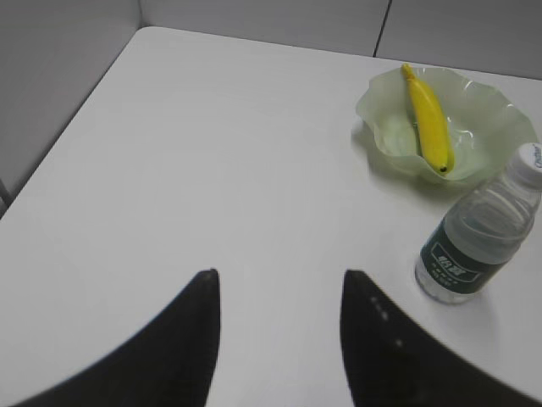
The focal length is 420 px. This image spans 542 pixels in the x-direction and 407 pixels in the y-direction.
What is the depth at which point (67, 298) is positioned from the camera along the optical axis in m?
0.36

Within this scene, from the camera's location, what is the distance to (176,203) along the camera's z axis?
0.45m

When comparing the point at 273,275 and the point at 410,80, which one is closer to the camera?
the point at 273,275

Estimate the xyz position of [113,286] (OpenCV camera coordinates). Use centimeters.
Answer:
(-14.1, 8.8, 37.5)

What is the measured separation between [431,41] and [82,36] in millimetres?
511

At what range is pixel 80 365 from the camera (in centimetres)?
32.8

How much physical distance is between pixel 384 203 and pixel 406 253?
68mm

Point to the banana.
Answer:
[428,128]

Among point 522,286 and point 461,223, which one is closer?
point 461,223

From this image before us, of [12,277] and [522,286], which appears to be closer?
[12,277]

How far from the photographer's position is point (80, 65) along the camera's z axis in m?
0.53

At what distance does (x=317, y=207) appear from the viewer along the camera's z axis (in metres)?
0.46

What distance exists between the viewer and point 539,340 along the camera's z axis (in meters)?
0.38

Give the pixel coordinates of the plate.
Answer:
(385, 135)

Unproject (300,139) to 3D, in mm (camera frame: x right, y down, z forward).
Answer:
(37, -63, 534)

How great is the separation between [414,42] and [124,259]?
54.8 centimetres

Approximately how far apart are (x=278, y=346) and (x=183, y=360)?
0.29 meters

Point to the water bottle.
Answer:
(474,247)

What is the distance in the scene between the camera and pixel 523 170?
28.6 cm

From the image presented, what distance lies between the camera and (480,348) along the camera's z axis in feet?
1.21
